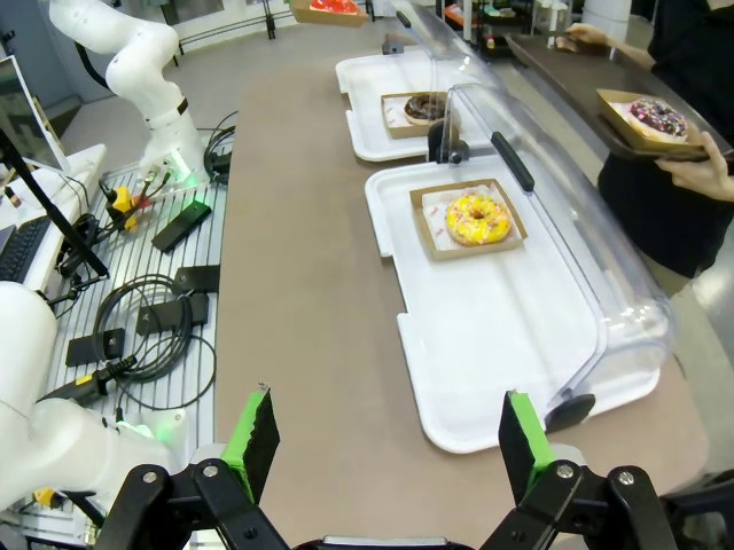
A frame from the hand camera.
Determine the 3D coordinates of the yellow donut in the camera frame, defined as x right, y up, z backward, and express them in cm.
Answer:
15.6, 9.3, -57.5
